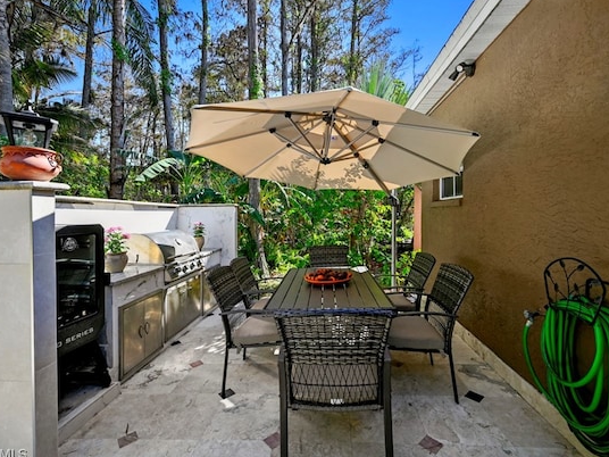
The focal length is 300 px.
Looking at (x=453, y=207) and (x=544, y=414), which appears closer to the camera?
(x=544, y=414)

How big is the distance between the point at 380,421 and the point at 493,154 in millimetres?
2818

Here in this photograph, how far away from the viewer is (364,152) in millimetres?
3560

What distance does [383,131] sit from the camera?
3000mm

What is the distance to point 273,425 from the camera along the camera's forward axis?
2272 millimetres

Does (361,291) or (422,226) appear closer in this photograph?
(361,291)

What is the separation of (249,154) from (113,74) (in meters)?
5.39

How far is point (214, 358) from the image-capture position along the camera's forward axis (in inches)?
132

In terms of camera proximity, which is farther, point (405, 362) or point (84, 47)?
point (84, 47)

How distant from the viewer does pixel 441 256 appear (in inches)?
181

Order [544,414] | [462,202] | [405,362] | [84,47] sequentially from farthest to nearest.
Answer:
[84,47] > [462,202] > [405,362] > [544,414]

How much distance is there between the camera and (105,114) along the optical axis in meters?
18.9

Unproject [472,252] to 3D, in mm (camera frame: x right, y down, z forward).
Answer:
(2033, 293, 3605)

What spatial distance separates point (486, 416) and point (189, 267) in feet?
11.5

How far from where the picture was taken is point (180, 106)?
17650 millimetres

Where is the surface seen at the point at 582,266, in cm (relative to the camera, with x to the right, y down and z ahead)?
(186, 25, 197)

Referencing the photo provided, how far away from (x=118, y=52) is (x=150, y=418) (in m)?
7.12

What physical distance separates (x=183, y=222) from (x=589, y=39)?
5.32m

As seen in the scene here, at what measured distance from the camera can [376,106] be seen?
2199mm

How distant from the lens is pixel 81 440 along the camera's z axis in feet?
7.20

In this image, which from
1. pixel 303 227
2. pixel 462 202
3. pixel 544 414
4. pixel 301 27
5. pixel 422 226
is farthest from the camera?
pixel 301 27

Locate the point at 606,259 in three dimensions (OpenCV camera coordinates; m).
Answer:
(1.89, 0.19, 1.84)

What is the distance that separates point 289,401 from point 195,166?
5.99 m
